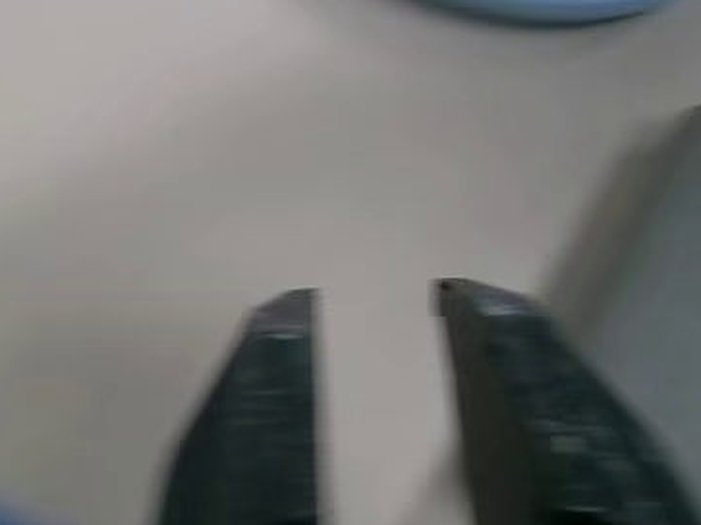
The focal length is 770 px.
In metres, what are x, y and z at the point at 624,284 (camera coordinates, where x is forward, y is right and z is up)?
(0.226, 0.079, -0.006)

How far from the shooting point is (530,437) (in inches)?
2.78

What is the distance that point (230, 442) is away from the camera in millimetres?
69

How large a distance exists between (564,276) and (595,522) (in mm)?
188

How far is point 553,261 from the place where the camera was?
0.251 metres

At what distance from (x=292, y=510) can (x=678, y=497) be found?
34mm

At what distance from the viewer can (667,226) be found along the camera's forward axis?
23.8 cm

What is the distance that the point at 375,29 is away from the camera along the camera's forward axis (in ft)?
0.988

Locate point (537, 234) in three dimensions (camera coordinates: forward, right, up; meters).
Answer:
(0.258, 0.062, 0.009)

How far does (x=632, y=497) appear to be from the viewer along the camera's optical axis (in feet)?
0.223

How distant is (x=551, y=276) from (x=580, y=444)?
183mm

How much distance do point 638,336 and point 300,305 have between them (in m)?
0.150

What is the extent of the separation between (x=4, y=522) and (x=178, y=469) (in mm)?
161

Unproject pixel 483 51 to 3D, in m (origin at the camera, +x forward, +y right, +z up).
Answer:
(0.300, 0.052, 0.083)

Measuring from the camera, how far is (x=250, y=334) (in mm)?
84

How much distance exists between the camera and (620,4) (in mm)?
289

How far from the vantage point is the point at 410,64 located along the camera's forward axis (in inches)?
11.57

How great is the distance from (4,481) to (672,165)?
22.3 centimetres
